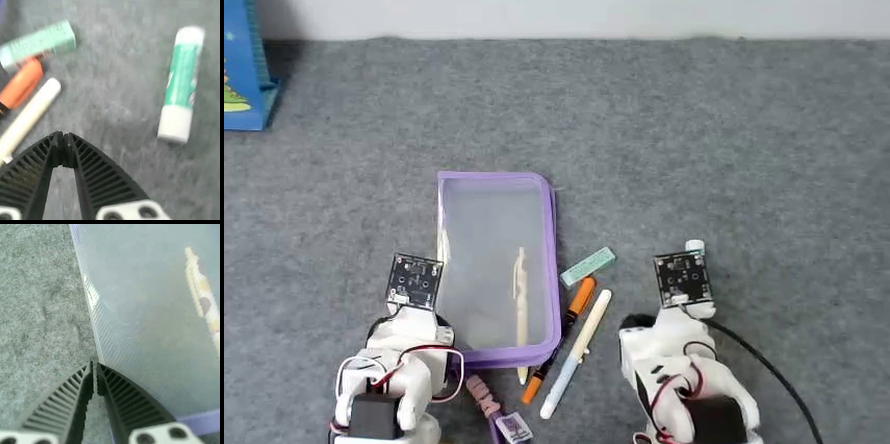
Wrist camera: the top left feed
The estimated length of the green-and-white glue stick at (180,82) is 8.5 cm.
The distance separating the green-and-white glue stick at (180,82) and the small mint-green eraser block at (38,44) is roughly 10.6 cm.
